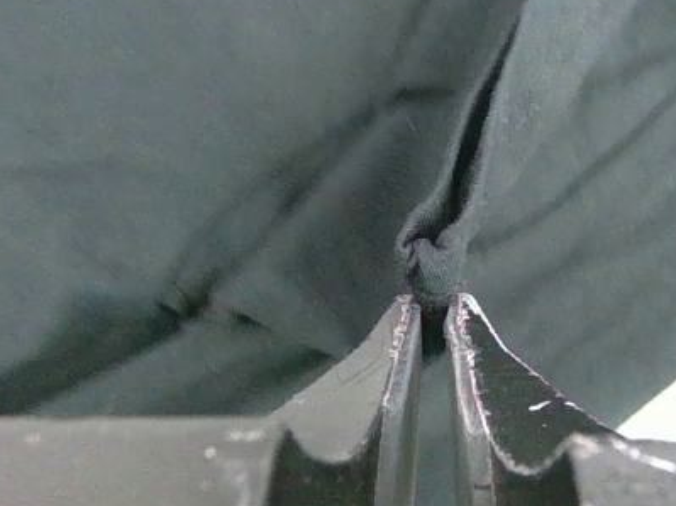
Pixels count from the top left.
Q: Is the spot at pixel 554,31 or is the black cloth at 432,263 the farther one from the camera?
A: the spot at pixel 554,31
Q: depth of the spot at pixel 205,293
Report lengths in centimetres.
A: about 18.9 cm
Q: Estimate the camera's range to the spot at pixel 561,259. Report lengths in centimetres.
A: about 21.0 cm
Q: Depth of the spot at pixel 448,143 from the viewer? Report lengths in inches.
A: about 8.0 in
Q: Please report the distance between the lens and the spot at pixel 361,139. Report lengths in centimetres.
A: about 20.4 cm
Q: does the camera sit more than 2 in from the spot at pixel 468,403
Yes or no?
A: yes
